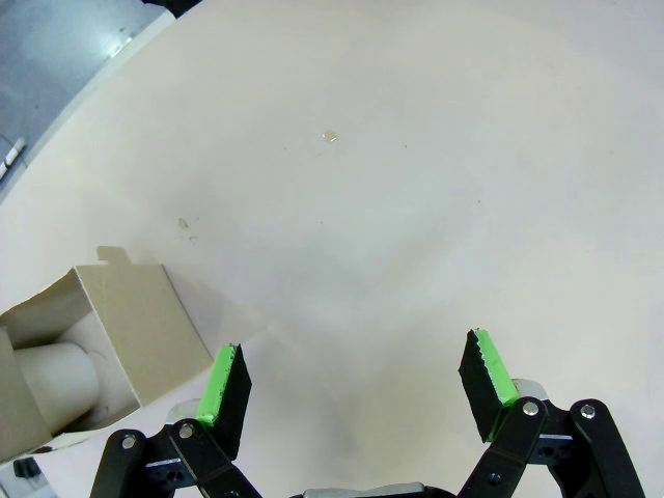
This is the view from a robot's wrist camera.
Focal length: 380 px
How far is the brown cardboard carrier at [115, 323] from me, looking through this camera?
172 mm
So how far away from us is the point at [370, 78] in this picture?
241 mm
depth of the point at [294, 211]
243 mm
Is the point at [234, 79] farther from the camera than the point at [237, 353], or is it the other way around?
The point at [234, 79]
